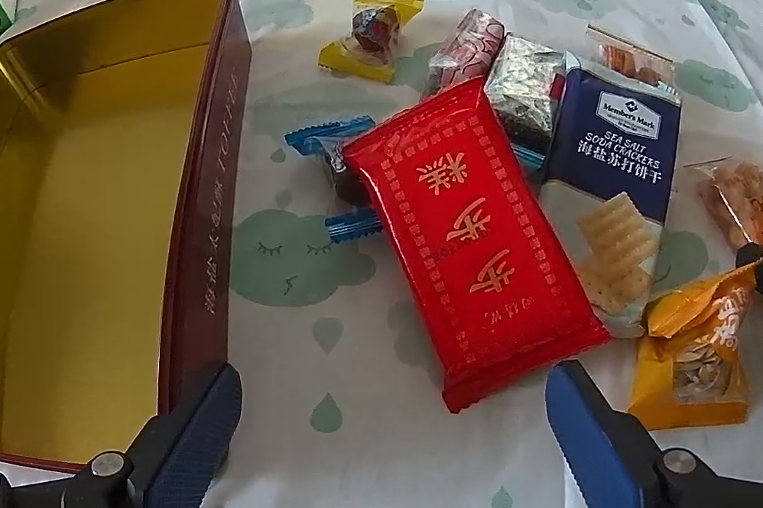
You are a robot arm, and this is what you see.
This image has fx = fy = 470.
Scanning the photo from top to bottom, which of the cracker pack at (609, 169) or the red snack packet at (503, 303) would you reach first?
the cracker pack

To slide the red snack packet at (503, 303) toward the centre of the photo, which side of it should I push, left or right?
right

